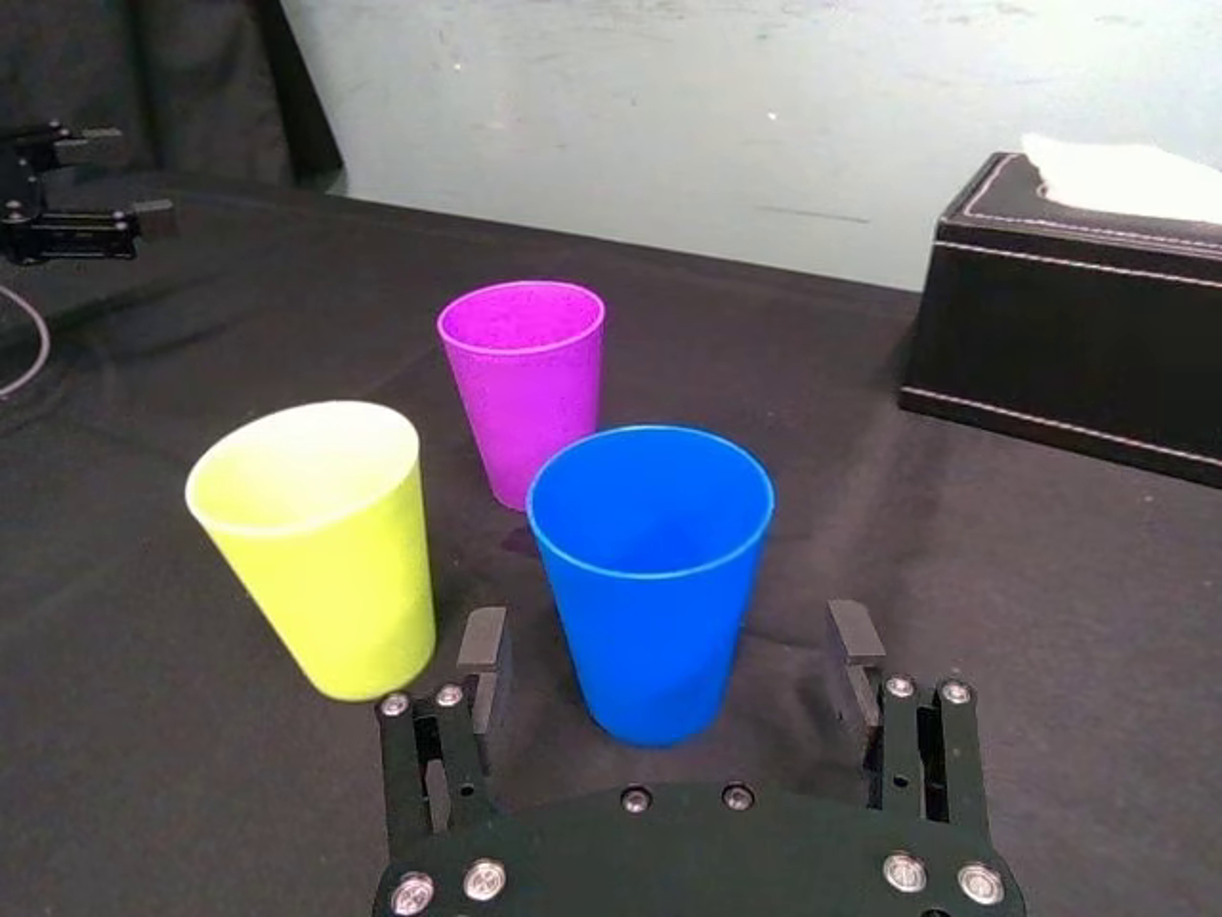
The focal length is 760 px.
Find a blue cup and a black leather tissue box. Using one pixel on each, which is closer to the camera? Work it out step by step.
Blue cup: pixel (652, 516), depth ≈ 23.4 cm
Black leather tissue box: pixel (1072, 323), depth ≈ 31.0 cm
Comparison: 23.4 < 31.0
Answer: blue cup
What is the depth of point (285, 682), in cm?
25.2
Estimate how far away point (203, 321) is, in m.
0.490
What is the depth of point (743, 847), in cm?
11.4
